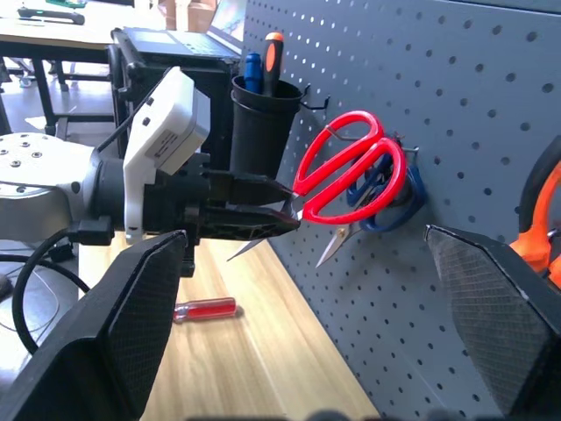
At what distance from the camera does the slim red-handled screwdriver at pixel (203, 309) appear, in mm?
439
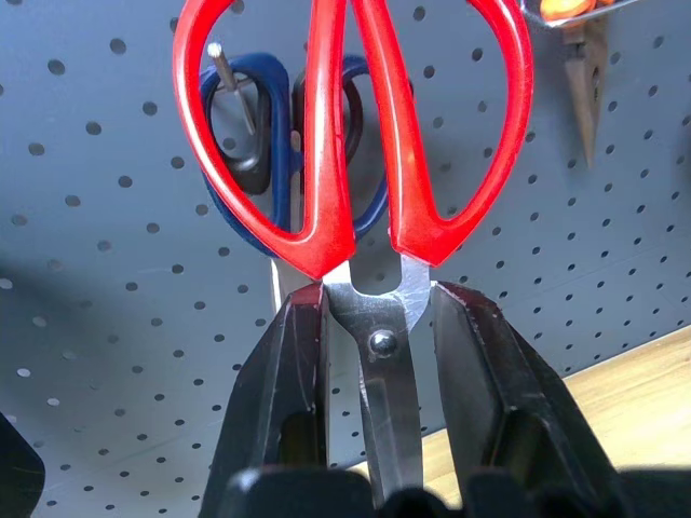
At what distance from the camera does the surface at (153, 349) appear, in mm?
234
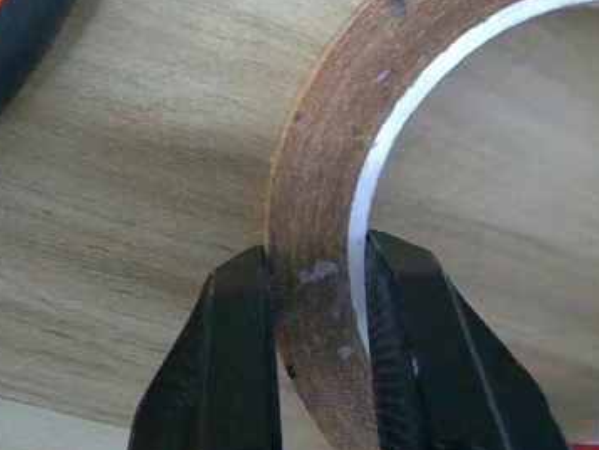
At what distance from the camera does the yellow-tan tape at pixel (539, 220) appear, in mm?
123
